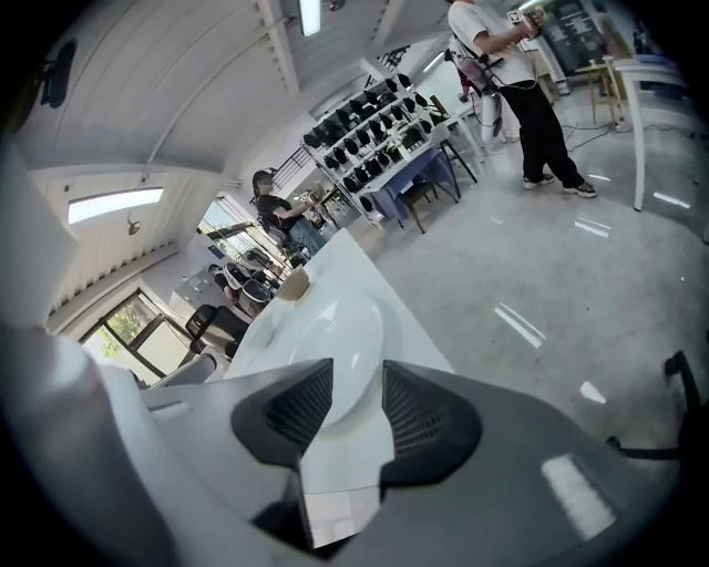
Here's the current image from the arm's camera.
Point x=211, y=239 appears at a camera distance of 12ft.
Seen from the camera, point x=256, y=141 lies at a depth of 7ft.
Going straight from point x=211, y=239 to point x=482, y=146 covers 21ft.
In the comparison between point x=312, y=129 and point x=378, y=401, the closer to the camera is point x=378, y=401.
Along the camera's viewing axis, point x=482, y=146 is 7ft out.
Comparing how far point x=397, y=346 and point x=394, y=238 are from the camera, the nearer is point x=397, y=346.
